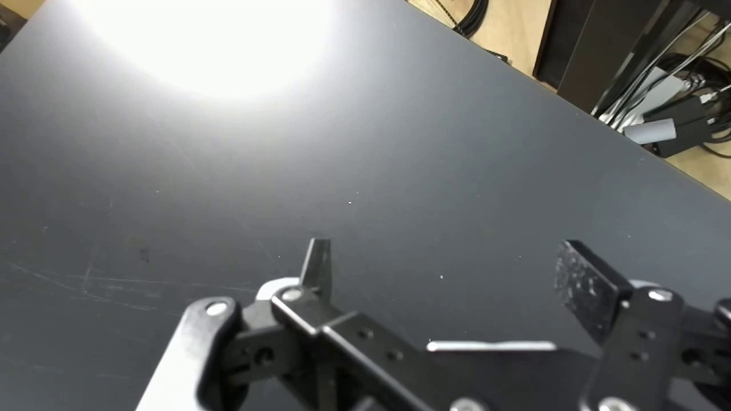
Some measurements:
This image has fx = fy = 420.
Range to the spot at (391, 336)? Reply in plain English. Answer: The distance from the camera to the spot at (391, 336) is 92 millimeters.
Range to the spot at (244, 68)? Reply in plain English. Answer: The distance from the camera to the spot at (244, 68) is 507 millimeters.
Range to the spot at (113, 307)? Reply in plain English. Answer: The distance from the camera to the spot at (113, 307) is 490 millimeters.
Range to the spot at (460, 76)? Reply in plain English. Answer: The distance from the camera to the spot at (460, 76) is 438 millimeters.
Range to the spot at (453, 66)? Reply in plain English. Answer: The distance from the camera to the spot at (453, 66) is 442 millimeters.
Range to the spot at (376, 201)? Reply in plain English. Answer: The distance from the camera to the spot at (376, 201) is 434 millimeters.
